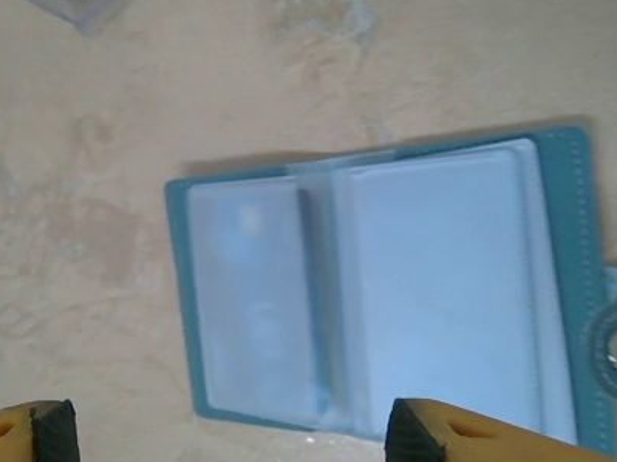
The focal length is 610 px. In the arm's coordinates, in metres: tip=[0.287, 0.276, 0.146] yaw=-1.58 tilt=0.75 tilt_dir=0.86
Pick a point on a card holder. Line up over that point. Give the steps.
Card holder: pixel (435, 271)
Where the gripper would land: (458, 311)
Error right in the picture ≈ -0.007 m
Error up in the picture ≈ 0.012 m
Picture right, in the arm's axes = (cos(yaw), sin(yaw)) = (cos(-1.58), sin(-1.58)) = (-0.009, -1.000)
Picture up, in the arm's axes = (-sin(yaw), cos(yaw)) = (1.000, -0.009)
Move = error right × picture right + error up × picture up = -0.007 × (-0.009, -1.000) + 0.012 × (1.000, -0.009) = (0.012, 0.007) m
Goal = tip + move = (0.287, 0.276) + (0.012, 0.007) = (0.299, 0.283) m
Distance to move = √(0.012² + 0.007²) = 0.014 m
Already lined up (within 0.02 m)? 0.014 < 0.02, so yes
